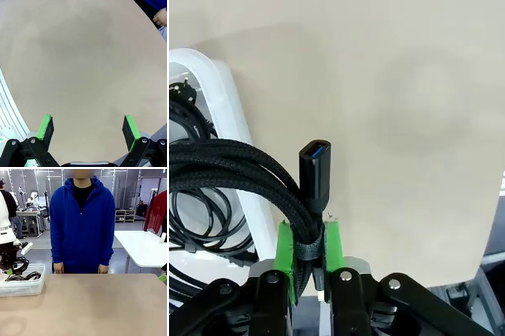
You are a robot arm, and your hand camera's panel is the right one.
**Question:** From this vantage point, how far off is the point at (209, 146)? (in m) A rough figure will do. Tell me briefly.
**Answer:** Seen from the camera, the point at (209, 146) lies at a depth of 0.12 m.

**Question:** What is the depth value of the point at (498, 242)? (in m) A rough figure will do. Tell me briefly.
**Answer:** The distance between the lens and the point at (498, 242) is 1.62 m.

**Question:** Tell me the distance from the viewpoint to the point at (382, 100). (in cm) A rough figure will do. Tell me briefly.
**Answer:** The point at (382, 100) lies at roughly 34 cm from the camera.

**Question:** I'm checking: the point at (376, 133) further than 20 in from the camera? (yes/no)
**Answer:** No

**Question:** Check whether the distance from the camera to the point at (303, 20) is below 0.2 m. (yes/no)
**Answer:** No

